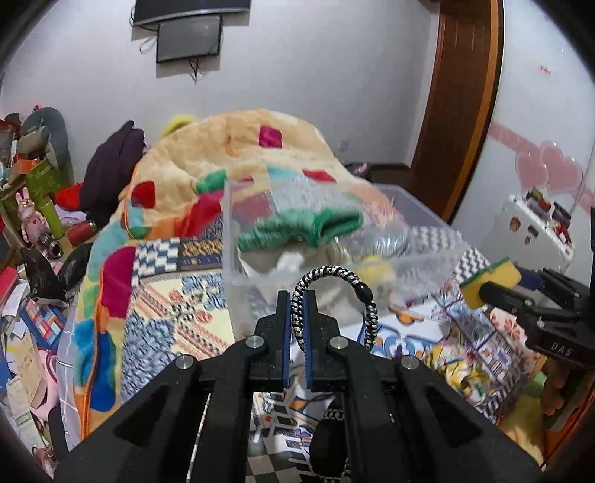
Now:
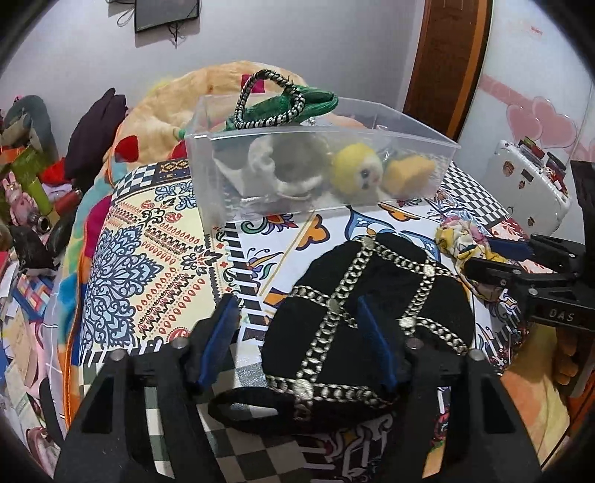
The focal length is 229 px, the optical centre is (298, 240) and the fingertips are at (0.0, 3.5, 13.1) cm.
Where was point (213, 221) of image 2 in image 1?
[242, 328]
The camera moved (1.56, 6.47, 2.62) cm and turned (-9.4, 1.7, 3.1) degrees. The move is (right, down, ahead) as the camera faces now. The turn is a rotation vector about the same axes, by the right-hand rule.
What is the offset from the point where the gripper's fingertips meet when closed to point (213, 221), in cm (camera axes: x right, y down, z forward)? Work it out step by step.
In image 1: (242, 328)
Lens distortion: too large to triangulate
Depth ≈ 16.4 cm
Right of the camera ≈ -6.4 cm
Down from the camera ≈ -1.4 cm
From the fingertips = (right, down, depth) - fingertips = (-6.4, -1.4, 16.4) - (0.0, 3.5, 13.1) = (-6.4, -4.9, 3.3) cm
Between the fingers? no
